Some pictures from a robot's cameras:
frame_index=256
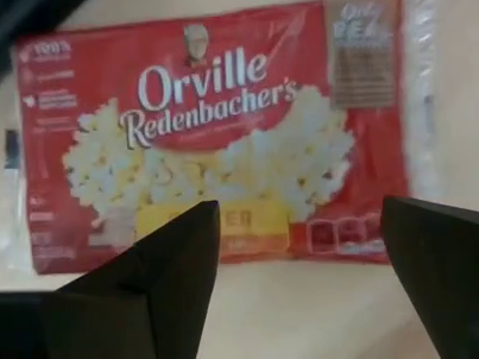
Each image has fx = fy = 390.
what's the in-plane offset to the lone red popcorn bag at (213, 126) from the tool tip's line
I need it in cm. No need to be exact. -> 3 centimetres to the left, 1 centimetre up
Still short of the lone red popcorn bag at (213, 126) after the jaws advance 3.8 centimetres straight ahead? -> Yes
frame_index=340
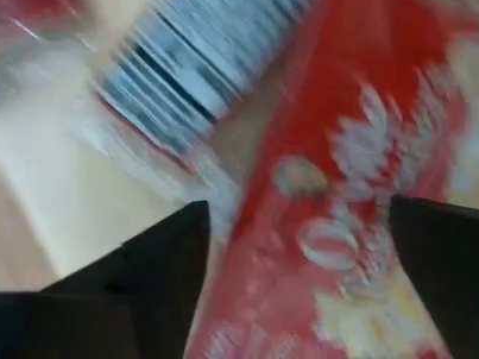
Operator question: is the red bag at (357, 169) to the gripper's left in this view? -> No
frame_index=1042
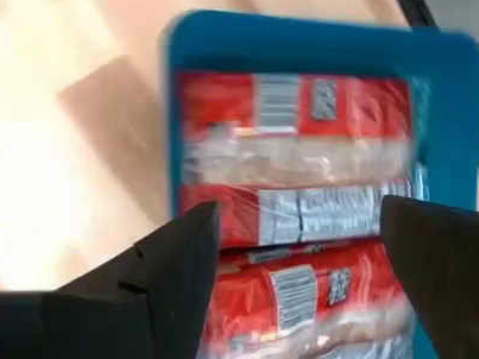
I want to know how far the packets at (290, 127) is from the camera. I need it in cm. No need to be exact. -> 23 centimetres
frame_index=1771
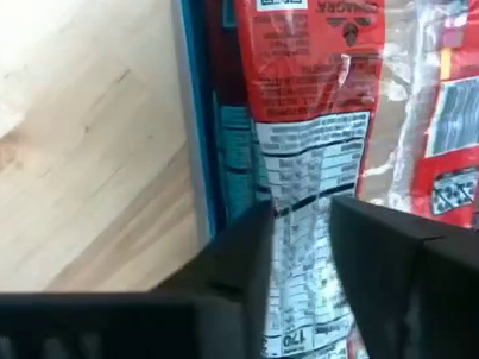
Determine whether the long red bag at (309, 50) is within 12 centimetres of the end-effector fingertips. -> Yes
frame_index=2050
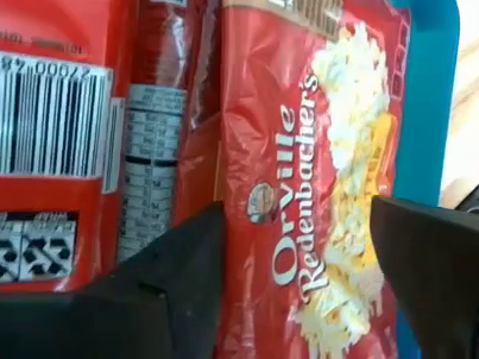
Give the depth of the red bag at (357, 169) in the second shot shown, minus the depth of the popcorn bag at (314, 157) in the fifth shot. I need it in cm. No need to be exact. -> 3 centimetres
